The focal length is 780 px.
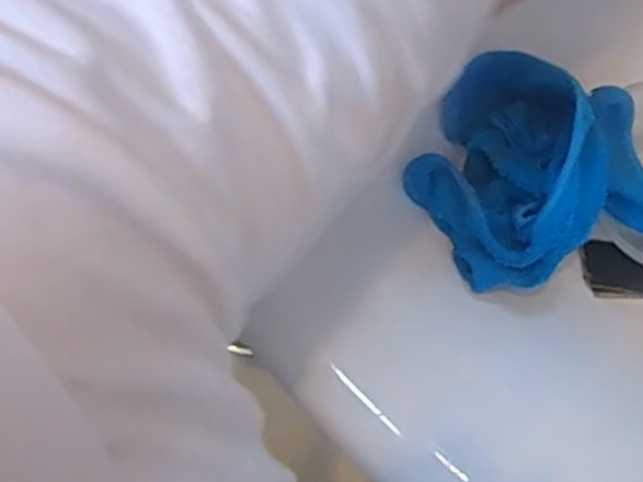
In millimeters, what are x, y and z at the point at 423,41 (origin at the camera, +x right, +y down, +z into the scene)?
(29, -57, 220)

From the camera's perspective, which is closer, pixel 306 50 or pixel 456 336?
pixel 306 50

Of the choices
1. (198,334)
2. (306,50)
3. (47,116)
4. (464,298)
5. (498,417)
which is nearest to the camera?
(47,116)

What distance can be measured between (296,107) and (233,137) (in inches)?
0.82

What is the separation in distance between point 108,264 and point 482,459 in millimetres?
192

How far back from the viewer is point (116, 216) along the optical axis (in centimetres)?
15.2

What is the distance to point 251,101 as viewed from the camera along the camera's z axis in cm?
18.0

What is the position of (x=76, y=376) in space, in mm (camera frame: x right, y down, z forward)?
(-41, 23, 147)

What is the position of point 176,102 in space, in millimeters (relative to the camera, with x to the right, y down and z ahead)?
(-29, -29, 168)

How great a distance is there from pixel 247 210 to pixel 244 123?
0.019 meters

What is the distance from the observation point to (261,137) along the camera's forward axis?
0.181 m

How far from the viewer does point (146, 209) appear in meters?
0.157

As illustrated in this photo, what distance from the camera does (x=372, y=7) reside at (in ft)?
0.680

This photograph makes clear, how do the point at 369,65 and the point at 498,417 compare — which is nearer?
the point at 369,65

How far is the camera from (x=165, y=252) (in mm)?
160

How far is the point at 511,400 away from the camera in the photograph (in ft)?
1.035

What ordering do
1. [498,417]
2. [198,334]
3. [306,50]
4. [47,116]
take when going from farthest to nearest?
[498,417]
[306,50]
[198,334]
[47,116]

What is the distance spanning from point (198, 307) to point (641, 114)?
1.032ft

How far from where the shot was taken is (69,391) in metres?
0.146

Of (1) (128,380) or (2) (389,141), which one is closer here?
(1) (128,380)

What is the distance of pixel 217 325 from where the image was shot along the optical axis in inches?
7.13

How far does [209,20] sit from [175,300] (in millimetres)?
64

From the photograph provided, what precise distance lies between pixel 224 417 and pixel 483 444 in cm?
14.5
